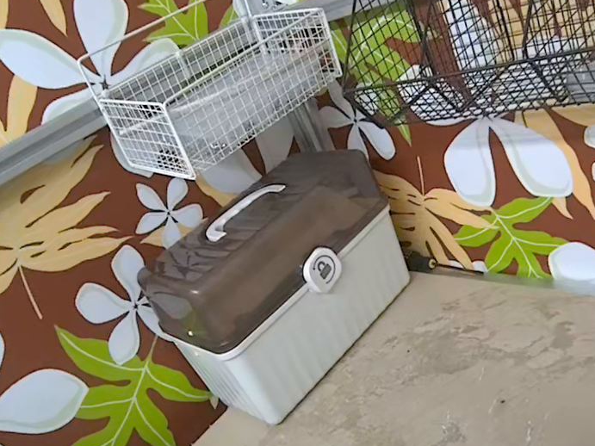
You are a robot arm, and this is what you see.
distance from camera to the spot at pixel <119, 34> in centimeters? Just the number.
78.3

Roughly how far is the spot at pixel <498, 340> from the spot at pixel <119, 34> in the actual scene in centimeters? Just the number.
59.1

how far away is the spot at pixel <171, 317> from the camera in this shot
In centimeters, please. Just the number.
75.6

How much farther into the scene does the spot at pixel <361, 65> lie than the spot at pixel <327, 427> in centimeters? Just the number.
11.4

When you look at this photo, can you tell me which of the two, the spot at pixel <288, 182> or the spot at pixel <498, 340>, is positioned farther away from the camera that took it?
spot at pixel <288, 182>

